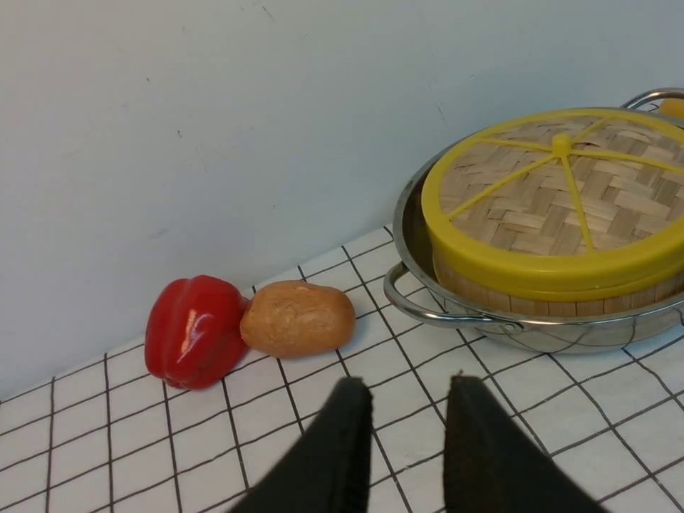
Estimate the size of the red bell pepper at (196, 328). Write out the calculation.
Physical size ≈ 8.9 cm
Edge pixels: (196, 276), (196, 389)
Apparent size = 389 - 276 = 113 px
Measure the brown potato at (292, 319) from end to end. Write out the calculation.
Physical size ≈ 8.9 cm
Edge pixels: (241, 319), (355, 319)
Apparent size = 355 - 241 = 114 px
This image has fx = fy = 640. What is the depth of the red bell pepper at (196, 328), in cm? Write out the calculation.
Distance = focal length × physical size / apparent size = 640 × 8.9 / 113 = 50.4 cm
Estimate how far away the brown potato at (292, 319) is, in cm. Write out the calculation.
Distance = focal length × physical size / apparent size = 640 × 8.9 / 114 = 50.0 cm
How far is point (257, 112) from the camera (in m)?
0.533
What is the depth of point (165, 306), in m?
0.514
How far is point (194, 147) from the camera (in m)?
0.526
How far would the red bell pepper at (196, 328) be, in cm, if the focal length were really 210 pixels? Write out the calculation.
Distance = focal length × physical size / apparent size = 210 × 8.9 / 113 = 16.5 cm
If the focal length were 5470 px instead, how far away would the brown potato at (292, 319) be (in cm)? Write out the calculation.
Distance = focal length × physical size / apparent size = 5470 × 8.9 / 114 = 427.0 cm
